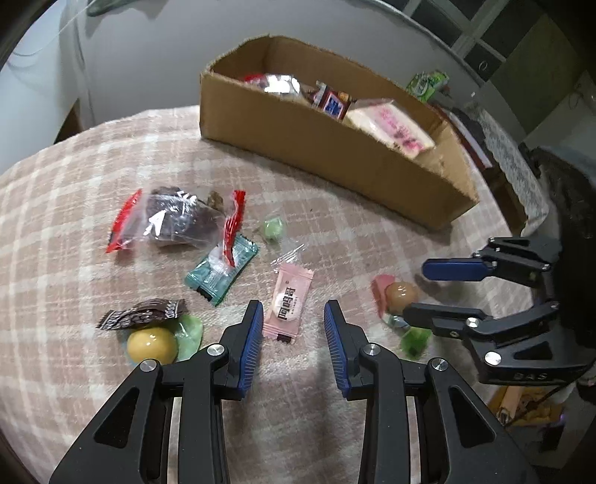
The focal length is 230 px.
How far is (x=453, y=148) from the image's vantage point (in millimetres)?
206

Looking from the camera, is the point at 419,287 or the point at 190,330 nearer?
the point at 190,330

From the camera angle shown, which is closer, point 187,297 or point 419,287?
point 187,297

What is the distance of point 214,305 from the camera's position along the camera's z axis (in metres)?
0.126

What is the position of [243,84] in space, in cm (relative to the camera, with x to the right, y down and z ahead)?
(-3.2, -10.4, 11.8)

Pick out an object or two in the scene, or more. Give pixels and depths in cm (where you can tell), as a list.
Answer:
- yellow packaged egg (151, 346): 9.2 cm
- cardboard box (335, 149): 15.2 cm
- brown wrapper (143, 315): 9.3 cm
- teal sachet (220, 274): 13.0 cm
- pink candy wrapper (288, 303): 14.0 cm
- pink checked tablecloth (75, 194)

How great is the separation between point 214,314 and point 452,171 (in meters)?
0.270

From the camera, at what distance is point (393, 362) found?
0.221 ft

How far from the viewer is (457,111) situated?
72.4cm

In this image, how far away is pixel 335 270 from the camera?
0.159m

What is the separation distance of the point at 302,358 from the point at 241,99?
0.563 ft

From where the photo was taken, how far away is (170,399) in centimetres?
6.3

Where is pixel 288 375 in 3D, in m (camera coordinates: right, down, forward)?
(-0.003, 0.076, 0.122)

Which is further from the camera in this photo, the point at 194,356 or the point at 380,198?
the point at 380,198

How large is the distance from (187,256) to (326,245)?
0.096 meters

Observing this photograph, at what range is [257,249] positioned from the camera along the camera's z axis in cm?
14.6

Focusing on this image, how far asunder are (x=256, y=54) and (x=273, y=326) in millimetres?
276

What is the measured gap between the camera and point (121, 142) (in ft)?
0.476
